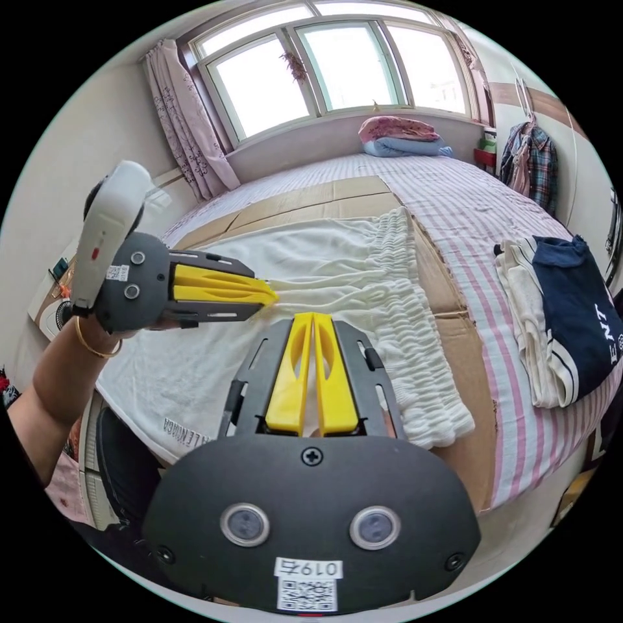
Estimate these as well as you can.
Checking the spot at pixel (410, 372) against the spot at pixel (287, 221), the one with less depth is the spot at pixel (410, 372).
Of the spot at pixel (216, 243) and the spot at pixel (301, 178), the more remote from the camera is the spot at pixel (301, 178).
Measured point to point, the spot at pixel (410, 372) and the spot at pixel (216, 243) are 78.5 cm apart.
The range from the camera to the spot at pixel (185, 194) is 166.1 cm.
